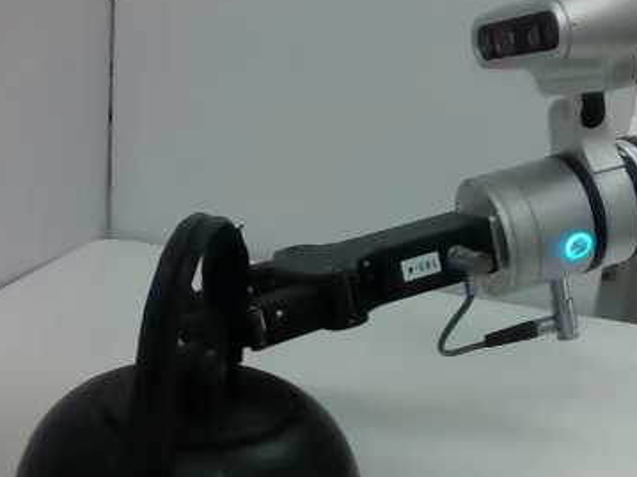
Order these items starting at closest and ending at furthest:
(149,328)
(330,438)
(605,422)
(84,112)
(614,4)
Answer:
1. (149,328)
2. (330,438)
3. (614,4)
4. (605,422)
5. (84,112)

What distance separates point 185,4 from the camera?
841 millimetres

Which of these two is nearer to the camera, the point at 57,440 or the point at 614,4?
the point at 57,440

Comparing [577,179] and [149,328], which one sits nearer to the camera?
[149,328]

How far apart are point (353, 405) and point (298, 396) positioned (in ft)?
0.66

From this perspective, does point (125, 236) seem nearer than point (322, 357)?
No

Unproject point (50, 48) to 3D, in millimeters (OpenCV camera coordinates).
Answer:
(-190, -135, 776)

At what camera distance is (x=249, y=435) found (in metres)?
0.39

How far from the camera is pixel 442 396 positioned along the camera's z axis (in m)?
0.65

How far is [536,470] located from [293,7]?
1.350 ft

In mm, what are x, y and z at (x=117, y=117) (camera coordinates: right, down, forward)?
(-162, -98, 880)

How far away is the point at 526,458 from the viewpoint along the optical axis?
577 mm

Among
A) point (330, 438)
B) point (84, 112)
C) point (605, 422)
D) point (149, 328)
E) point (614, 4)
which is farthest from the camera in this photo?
point (84, 112)

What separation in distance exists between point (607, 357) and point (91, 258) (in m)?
0.40

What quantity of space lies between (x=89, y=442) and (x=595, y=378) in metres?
0.41

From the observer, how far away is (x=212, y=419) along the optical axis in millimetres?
390

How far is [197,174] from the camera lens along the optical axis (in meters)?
0.88

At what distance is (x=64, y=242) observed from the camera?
84.5cm

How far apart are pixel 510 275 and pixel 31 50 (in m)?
0.42

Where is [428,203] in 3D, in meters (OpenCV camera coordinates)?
(0.085, -0.027, 0.836)

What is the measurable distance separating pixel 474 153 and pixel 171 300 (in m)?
0.49

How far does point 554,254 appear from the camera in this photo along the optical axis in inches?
18.94

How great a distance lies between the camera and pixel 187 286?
371 millimetres
